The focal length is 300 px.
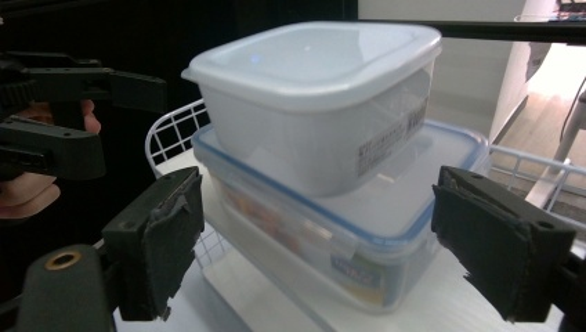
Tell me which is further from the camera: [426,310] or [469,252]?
[426,310]

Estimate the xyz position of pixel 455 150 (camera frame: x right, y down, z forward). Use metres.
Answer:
(0.102, -0.010, 0.187)

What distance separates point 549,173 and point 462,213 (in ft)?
5.719

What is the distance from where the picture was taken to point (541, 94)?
2.035m

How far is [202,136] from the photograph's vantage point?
0.243 m

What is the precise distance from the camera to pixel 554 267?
0.214ft

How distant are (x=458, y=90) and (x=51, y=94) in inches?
64.29

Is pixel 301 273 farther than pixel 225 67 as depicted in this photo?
Yes

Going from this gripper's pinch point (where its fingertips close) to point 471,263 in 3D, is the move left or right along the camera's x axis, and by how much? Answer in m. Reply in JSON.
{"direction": "right", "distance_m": 0.041}

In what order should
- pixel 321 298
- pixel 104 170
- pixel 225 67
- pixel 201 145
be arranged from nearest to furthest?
pixel 104 170 < pixel 225 67 < pixel 321 298 < pixel 201 145

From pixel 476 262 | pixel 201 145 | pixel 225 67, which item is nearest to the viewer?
pixel 476 262

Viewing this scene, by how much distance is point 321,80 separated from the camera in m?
0.131

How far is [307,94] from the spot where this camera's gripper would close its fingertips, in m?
0.038

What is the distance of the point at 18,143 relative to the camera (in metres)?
0.128

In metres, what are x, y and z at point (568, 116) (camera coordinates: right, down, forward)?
(1.202, -0.212, 1.298)

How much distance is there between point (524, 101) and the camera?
1892 millimetres

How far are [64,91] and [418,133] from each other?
9.21 inches

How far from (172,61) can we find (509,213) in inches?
50.76

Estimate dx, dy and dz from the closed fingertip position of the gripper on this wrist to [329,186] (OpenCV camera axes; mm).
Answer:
(11, 4, 45)

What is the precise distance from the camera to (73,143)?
0.126m

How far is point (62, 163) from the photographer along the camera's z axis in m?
0.129

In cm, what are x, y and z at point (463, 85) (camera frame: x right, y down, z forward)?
(82.1, -38.6, 143.2)

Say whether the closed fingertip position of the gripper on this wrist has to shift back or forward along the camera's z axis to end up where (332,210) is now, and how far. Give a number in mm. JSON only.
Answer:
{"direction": "forward", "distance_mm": 43}

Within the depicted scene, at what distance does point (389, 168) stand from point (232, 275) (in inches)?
13.08

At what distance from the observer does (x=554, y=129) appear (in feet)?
5.584

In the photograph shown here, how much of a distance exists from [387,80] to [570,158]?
6.144ft

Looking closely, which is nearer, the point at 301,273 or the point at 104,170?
the point at 104,170
